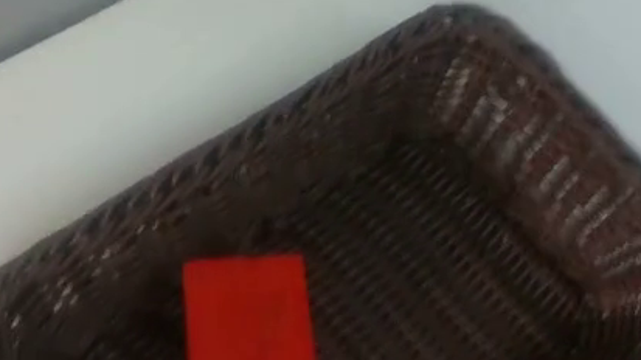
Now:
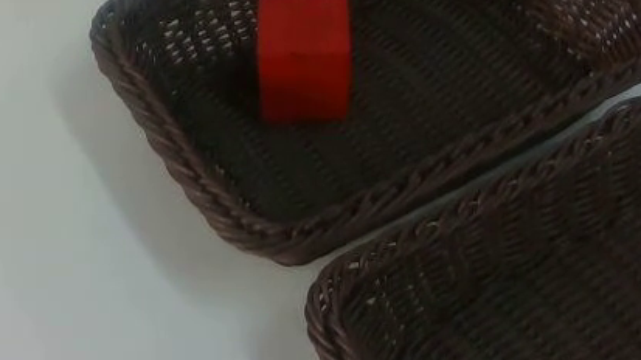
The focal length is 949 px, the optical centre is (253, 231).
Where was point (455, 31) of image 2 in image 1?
[423, 241]
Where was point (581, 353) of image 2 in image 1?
out of view
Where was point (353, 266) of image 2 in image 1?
out of view
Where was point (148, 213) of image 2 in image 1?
out of view
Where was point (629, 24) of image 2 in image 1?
out of view
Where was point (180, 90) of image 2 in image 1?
out of view
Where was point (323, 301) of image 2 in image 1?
out of view
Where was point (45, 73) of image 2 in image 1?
out of view
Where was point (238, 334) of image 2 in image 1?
out of view
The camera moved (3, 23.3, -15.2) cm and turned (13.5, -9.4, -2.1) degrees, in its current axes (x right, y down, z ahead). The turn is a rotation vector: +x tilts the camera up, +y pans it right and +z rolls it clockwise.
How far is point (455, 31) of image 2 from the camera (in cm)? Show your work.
In image 1: (423, 241)
Lens distortion: small
With the camera's turn undone = (423, 241) rotated by (-13.5, 9.4, 2.1) degrees = (594, 486)
Shift in y = 486 − 31 = 455 px
Pixels from centre = 486 − 231 = 255 px
Depth = (focal length × move down − pixels from centre × move ahead) / shift = (949 × 23.3 − 255 × (-15.2)) / 455 = (22111.7 − (-3876)) / 455 = 25987.7 / 455 = 57.1 cm
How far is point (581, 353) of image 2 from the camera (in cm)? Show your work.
In image 1: out of view, so can't triangulate
Depth ≈ 46.2 cm
